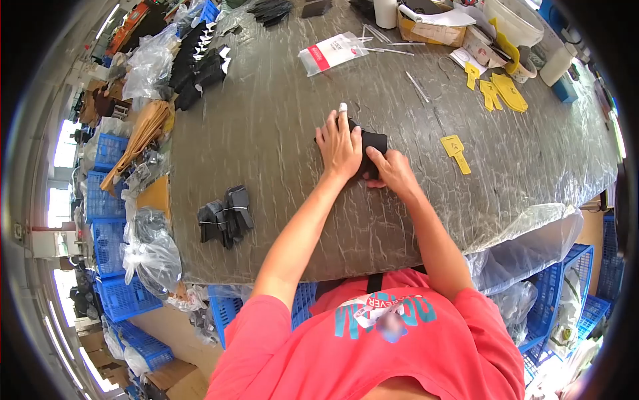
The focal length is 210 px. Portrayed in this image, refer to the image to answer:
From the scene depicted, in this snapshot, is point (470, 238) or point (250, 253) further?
point (250, 253)

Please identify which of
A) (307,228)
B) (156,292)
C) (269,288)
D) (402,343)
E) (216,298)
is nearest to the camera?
(402,343)

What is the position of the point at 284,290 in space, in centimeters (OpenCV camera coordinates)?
(-5.4, 13.1, 30.9)

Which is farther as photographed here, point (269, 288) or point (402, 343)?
point (269, 288)

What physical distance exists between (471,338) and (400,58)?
0.597 meters

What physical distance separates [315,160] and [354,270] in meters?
0.251

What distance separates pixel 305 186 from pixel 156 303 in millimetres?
2349

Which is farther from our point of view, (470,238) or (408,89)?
(408,89)

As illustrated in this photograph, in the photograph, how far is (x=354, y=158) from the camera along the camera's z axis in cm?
36.0

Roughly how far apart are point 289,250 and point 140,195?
0.845 metres

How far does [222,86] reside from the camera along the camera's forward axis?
0.544 m

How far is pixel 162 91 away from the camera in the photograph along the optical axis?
62.2 cm

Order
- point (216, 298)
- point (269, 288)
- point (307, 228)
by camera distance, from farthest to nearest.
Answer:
1. point (216, 298)
2. point (307, 228)
3. point (269, 288)

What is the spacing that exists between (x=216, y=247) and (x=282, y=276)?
30.0 centimetres

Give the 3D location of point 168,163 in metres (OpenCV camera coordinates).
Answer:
(-0.560, -0.171, 0.601)

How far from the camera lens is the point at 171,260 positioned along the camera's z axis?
512 mm

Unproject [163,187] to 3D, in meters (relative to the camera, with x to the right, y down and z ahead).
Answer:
(-0.575, -0.081, 0.600)

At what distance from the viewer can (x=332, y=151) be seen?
0.373 metres

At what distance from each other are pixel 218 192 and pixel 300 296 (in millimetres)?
506

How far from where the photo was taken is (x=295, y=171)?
1.509ft

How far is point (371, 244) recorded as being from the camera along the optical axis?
15.90 inches

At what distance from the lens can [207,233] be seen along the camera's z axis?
1.616ft

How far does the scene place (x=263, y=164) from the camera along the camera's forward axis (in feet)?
1.591
